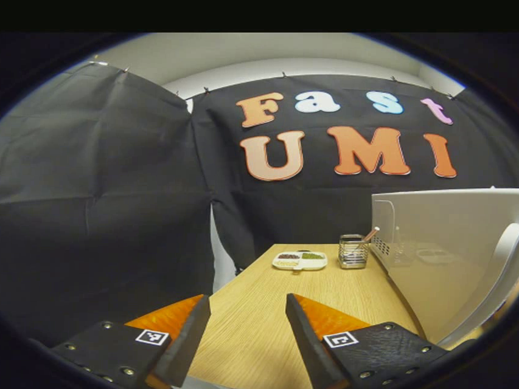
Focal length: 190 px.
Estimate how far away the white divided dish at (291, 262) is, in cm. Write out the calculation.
True span ≈ 17.3 cm
Edge pixels: (272, 261), (327, 261)
Apparent span = 327 - 272 = 55 px
Distance from the camera = focal length · true span / apparent span = 190 · 17.3 / 55 = 59.8 cm
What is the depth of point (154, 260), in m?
0.735
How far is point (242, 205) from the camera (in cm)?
106.9
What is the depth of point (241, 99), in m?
0.929
